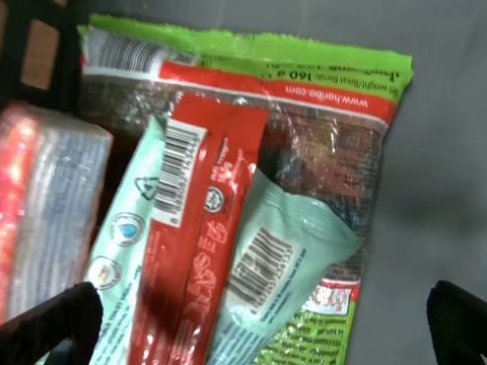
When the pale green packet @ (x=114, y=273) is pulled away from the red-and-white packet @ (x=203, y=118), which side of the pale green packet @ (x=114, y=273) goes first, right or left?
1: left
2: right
1
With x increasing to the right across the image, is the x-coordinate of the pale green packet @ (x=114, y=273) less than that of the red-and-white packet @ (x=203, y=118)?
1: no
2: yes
2
